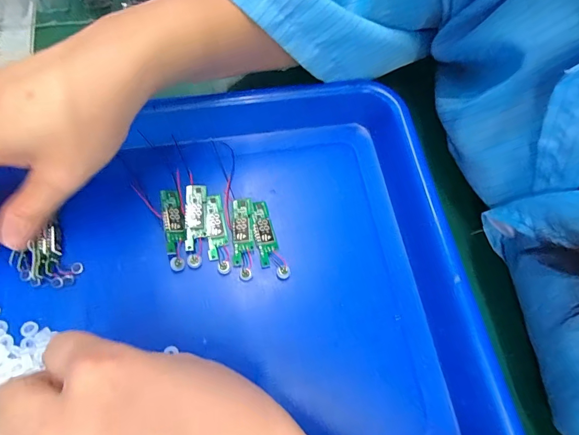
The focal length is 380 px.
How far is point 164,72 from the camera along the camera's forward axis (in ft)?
0.626

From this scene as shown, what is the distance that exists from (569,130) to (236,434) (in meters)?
0.186

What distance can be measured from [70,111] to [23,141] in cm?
2.4

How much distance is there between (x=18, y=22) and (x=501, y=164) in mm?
362

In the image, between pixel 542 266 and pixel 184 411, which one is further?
pixel 542 266

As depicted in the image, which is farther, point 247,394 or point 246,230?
point 246,230

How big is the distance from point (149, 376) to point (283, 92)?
0.612 feet

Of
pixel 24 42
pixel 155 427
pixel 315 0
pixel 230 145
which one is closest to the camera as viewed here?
pixel 155 427

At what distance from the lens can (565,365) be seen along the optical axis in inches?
7.01

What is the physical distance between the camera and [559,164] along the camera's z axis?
7.00 inches

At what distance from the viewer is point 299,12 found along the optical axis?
0.206 meters

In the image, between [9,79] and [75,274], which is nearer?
[9,79]

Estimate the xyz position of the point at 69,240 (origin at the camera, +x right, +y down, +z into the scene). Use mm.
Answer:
(-130, 14, 219)

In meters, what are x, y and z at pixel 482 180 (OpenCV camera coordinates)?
(0.115, -0.022, 0.229)

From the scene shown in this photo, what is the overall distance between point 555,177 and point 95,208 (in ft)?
0.821

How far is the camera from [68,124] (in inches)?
6.60

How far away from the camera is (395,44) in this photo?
0.247 metres

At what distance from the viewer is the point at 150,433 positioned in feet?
0.396

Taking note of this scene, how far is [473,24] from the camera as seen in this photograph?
0.703 feet

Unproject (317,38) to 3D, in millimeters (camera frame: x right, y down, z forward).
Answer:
(17, -105, 220)

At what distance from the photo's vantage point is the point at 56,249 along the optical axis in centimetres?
21.2

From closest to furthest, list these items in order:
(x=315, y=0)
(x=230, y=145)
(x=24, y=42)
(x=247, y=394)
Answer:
(x=247, y=394), (x=315, y=0), (x=230, y=145), (x=24, y=42)

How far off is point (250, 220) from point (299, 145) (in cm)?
7.0
